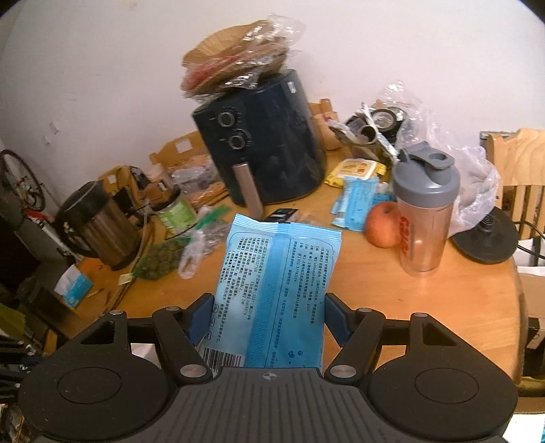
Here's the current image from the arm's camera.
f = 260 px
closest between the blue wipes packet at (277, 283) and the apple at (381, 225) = blue wipes packet
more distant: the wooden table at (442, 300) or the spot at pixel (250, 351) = wooden table at (442, 300)
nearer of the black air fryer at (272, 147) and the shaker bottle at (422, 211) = shaker bottle
